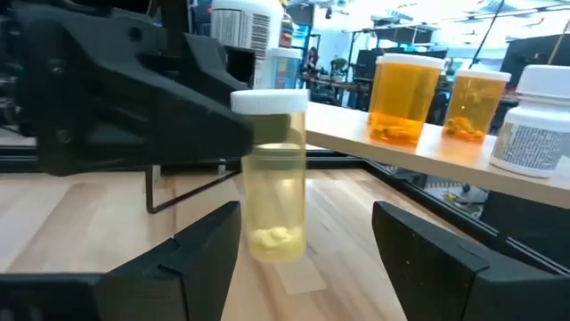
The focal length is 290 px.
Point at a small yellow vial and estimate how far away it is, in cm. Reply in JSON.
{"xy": [272, 107], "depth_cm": 9.7}
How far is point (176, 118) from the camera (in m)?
0.104
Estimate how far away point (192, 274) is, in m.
0.063
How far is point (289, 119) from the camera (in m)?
0.100
